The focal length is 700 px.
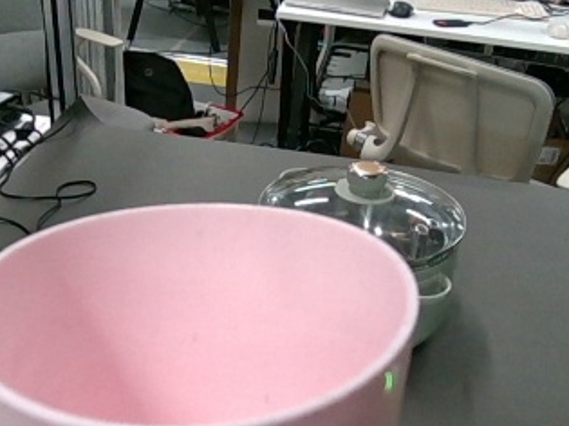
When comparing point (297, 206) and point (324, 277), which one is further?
point (297, 206)

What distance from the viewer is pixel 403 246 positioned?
739mm

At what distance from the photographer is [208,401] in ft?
0.48

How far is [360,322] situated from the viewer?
0.411 feet

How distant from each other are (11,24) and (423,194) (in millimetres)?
1708

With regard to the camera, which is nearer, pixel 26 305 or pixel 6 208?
pixel 26 305

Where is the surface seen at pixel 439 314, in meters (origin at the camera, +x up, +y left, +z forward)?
(-0.116, -0.175, 0.792)

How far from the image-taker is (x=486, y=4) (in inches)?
96.42

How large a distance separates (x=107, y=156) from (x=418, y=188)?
1.926ft

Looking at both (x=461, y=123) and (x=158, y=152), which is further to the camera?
(x=461, y=123)

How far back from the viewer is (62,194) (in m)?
1.07

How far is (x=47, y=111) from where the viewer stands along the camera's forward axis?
131.9cm

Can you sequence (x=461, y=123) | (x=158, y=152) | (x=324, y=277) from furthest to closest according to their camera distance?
(x=461, y=123)
(x=158, y=152)
(x=324, y=277)

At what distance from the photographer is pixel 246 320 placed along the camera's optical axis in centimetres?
14.1

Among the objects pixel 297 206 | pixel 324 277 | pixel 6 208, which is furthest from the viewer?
pixel 6 208

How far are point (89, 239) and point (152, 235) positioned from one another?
0.01 m

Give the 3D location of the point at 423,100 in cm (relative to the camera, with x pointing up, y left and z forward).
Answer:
(24.5, -30.5, 159.3)

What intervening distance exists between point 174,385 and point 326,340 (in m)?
0.04

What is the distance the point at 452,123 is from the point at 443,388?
905 mm

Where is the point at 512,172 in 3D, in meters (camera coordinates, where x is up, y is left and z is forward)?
(0.083, -0.482, 1.522)

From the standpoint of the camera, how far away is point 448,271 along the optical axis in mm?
779

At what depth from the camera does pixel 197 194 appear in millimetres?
1116

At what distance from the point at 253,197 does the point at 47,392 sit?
3.279 ft
